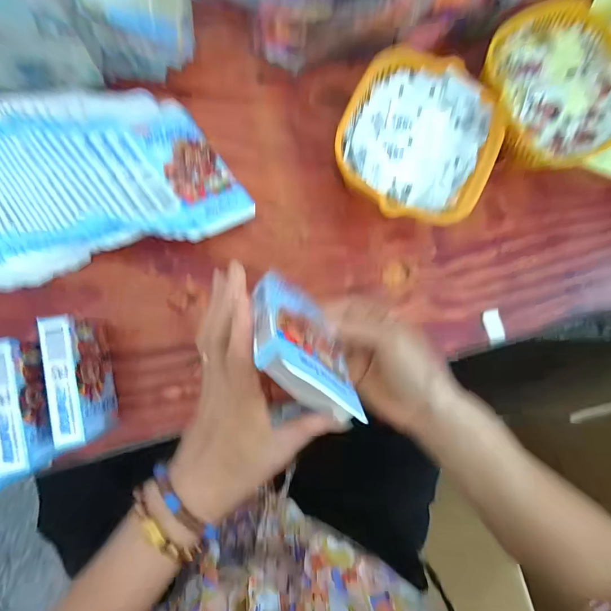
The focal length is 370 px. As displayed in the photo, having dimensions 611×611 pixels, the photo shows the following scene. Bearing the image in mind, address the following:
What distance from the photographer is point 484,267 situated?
1.270ft

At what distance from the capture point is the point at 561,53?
365 millimetres

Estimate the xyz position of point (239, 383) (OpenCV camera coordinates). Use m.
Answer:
(-0.043, 0.051, 0.241)

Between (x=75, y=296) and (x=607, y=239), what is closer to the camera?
(x=75, y=296)

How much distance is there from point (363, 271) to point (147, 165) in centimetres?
21.8

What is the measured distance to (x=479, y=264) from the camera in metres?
0.387

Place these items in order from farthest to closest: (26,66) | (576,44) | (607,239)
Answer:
(607,239) > (576,44) > (26,66)

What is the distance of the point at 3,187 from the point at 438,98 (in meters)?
0.385

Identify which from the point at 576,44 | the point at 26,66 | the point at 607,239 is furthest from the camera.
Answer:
the point at 607,239

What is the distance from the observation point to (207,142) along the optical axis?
13.90 inches

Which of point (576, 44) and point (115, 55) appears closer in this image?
point (115, 55)

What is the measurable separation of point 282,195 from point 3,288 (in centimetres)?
26.0

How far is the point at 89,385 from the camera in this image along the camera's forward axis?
0.919ft

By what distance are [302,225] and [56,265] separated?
0.732 ft

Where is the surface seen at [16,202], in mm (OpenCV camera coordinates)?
(-237, -84, 302)

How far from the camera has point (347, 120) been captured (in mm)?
316

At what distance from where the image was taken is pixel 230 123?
1.188 ft

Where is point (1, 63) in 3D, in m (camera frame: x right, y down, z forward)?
(-0.242, -0.193, 0.294)

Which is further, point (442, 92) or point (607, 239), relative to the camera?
point (607, 239)

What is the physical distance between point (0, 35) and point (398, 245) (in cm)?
36.4

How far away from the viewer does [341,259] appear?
0.367 meters

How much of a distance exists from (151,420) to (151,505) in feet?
0.278

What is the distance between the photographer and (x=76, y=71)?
12.39 inches
